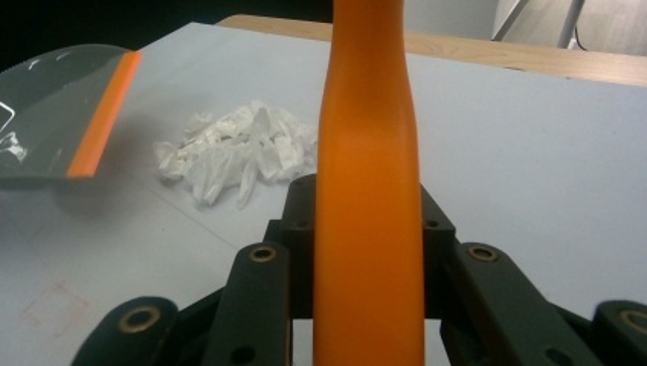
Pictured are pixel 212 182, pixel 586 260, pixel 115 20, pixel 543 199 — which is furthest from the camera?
pixel 115 20

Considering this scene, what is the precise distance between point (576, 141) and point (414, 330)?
0.862 feet

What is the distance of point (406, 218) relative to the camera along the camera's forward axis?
70 millimetres

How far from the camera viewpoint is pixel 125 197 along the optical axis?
29.1 centimetres

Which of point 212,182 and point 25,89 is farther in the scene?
point 25,89

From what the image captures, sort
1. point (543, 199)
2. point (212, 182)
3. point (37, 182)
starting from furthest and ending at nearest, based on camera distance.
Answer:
point (37, 182), point (212, 182), point (543, 199)

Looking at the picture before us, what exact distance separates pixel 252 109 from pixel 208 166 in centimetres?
9.2

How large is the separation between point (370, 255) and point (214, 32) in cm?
57.3

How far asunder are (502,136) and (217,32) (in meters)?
0.468

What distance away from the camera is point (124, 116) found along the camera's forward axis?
0.395 metres

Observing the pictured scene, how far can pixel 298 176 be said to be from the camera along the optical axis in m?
0.273

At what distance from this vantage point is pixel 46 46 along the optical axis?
19.55 inches

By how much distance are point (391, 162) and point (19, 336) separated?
0.271m

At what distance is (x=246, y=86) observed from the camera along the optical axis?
15.70 inches

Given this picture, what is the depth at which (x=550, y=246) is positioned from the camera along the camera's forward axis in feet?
0.640

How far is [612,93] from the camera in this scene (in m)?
0.281

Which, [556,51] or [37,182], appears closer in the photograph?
[37,182]

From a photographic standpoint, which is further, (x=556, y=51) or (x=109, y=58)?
(x=556, y=51)

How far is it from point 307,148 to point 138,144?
0.195 m

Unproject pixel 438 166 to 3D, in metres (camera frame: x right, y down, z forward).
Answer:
(0.089, -0.012, 0.256)

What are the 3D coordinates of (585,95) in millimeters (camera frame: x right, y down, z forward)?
(227, -76, 285)

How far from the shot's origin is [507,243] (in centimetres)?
20.1

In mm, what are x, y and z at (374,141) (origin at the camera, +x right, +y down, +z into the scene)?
(11, -9, 74)
